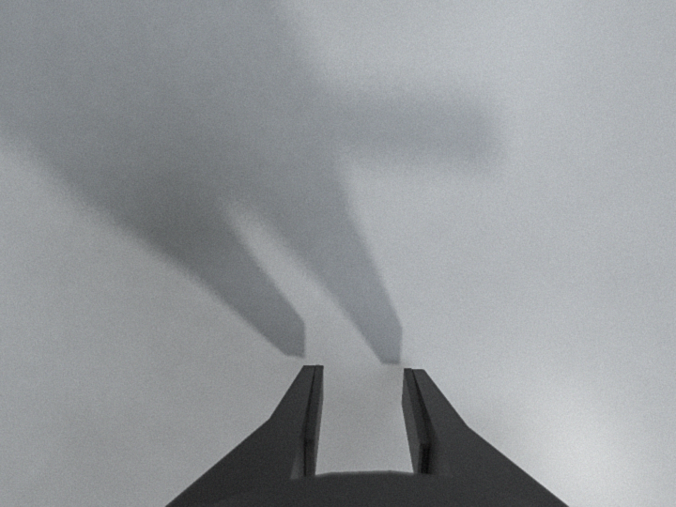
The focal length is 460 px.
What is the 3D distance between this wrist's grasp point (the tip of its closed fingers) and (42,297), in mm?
78

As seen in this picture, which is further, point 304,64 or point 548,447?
point 548,447

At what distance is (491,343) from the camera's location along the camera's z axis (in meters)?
0.105

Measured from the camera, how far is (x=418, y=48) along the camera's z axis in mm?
89

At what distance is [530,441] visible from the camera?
11.1cm

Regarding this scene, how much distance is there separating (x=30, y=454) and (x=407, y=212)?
0.387 ft

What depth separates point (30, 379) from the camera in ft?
0.380

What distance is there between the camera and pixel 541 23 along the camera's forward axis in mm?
86

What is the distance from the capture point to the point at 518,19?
0.086m

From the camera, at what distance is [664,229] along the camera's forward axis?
95 millimetres

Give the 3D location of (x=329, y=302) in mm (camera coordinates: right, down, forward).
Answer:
(-2, 11, 105)

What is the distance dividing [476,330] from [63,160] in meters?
0.099

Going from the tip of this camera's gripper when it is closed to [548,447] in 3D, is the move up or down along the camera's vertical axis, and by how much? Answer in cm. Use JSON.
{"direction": "down", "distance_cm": 1.8}

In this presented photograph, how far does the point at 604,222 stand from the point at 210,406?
10.0 cm

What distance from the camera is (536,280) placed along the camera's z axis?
100 mm

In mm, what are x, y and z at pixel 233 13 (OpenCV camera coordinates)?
(-20, -47, 89)

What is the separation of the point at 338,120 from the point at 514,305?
56 mm

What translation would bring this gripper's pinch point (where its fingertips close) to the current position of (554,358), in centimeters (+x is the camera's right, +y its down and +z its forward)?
(4.4, -0.5, 0.3)

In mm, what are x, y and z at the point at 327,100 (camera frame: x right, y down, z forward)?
(-2, -31, 93)

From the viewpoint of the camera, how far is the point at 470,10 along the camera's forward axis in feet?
0.283

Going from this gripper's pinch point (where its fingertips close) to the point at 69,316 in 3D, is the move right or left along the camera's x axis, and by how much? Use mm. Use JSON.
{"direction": "left", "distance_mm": 70}

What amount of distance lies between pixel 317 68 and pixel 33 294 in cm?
8.5

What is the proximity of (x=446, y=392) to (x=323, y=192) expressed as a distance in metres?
0.056
